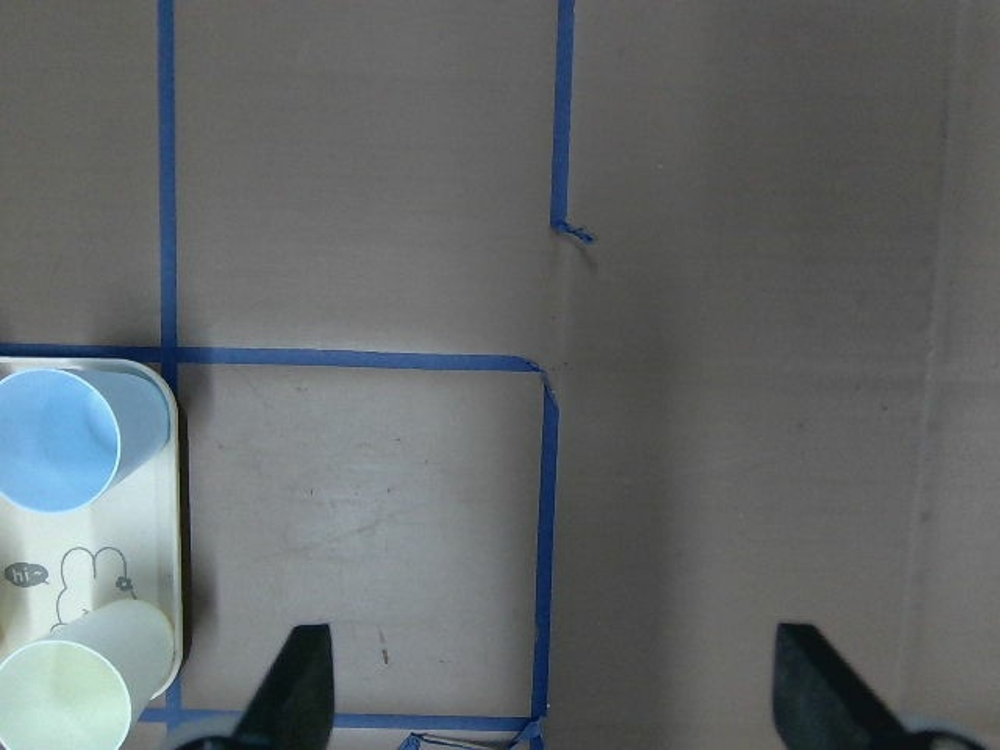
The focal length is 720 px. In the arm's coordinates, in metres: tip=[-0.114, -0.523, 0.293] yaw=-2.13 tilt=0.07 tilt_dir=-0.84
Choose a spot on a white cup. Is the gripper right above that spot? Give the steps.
White cup: pixel (78, 686)
Spot straight below the gripper: (519, 445)
Offset right in the picture ~ -0.278 m
Offset up in the picture ~ -0.144 m
Picture right, in the arm's axes = (cos(yaw), sin(yaw)) = (cos(-2.13), sin(-2.13)) = (-0.531, -0.848)
Picture up, in the arm's axes = (-sin(yaw), cos(yaw)) = (0.848, -0.531)
Move = offset right * picture right + offset up * picture up = -0.278 * (-0.531, -0.848) + (-0.144) * (0.848, -0.531) = (0.026, 0.312) m
Target = tip + move = (-0.114, -0.523) + (0.026, 0.312) = (-0.088, -0.211) m
Distance to move = sqrt(0.026**2 + 0.312**2) = 0.313 m
Lined up (within 0.02 m)? 0.313 >= 0.02, so no
